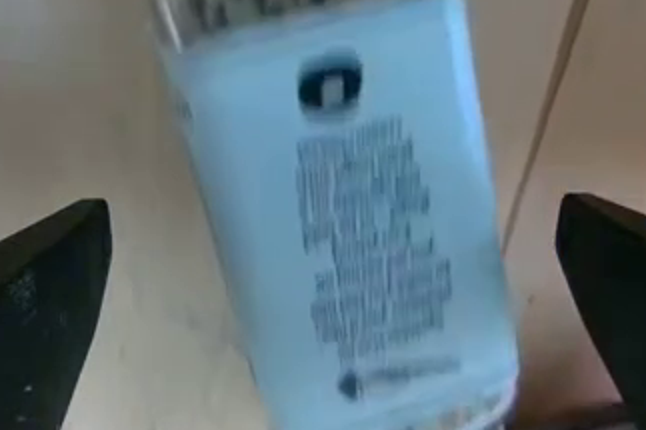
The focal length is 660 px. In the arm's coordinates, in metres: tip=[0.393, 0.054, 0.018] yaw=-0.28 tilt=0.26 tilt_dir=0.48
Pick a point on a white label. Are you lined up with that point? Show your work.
White label: pixel (343, 199)
Going straight down, the gripper lands at: (353, 232)
Gap right in the picture ≈ -0.006 m
Gap up in the picture ≈ 0.011 m
Picture right, in the arm's axes = (cos(yaw), sin(yaw)) = (cos(-0.28), sin(-0.28)) = (0.961, -0.276)
Picture up, in the arm's axes = (-sin(yaw), cos(yaw)) = (0.276, 0.961)
Move = gap right × picture right + gap up × picture up = -0.006 × (0.961, -0.276) + 0.011 × (0.276, 0.961) = (-0.003, 0.012) m
New position = tip + move = (0.393, 0.054) + (-0.003, 0.012) = (0.390, 0.066) m
Length of the move = √((-0.003)² + 0.012²) = 0.012 m
Lined up (within 0.02 m)? 0.012 < 0.02, so yes
